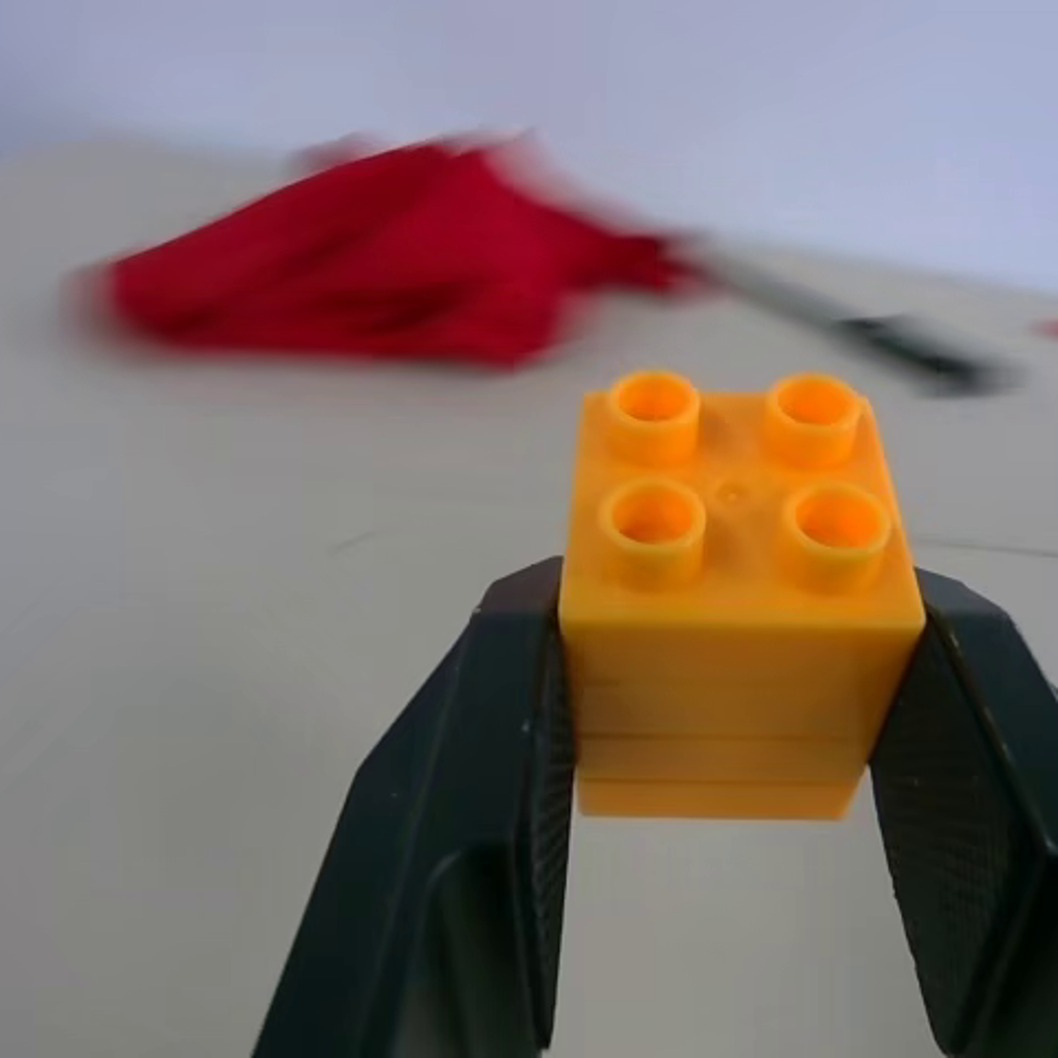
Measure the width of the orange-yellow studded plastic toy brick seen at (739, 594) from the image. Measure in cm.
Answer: 3.1 centimeters.
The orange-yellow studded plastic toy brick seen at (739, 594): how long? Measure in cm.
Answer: 4.7 centimeters.
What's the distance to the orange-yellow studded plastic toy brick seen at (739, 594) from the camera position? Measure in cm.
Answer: 7.6 centimeters.
